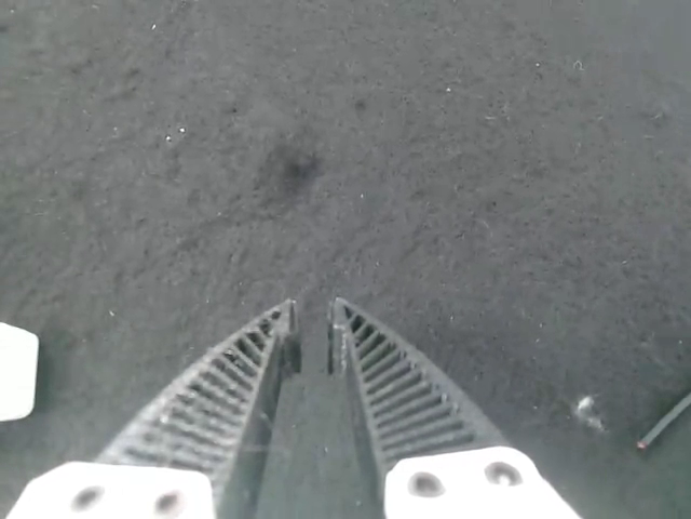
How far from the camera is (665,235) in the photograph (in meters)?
0.197

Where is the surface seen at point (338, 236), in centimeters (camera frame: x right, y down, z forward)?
(0.0, -0.7, 19.6)

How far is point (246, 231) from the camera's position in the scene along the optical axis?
197 mm

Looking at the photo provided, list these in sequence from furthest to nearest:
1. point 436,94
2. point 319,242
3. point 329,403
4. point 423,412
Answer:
point 436,94, point 319,242, point 329,403, point 423,412

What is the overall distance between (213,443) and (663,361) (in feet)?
0.551

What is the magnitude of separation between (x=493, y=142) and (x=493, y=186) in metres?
0.022

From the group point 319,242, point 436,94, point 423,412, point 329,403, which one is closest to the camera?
point 423,412

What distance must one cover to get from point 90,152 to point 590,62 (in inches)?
9.04

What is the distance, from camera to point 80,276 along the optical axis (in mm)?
190

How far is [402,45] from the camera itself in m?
0.234

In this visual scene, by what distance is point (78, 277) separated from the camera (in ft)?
0.622

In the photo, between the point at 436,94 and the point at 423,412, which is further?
the point at 436,94

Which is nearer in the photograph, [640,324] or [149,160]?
[640,324]

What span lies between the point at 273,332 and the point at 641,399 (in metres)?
0.139

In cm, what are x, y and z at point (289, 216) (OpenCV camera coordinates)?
(-2.0, -1.5, 19.9)

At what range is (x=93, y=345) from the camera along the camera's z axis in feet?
0.590

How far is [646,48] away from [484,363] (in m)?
0.177

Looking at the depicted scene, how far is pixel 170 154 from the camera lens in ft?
0.690

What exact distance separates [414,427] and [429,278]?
10.6 centimetres

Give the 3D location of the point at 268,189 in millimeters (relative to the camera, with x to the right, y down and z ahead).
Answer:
(-30, -26, 204)

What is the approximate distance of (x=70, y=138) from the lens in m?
0.213

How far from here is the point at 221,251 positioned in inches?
7.63
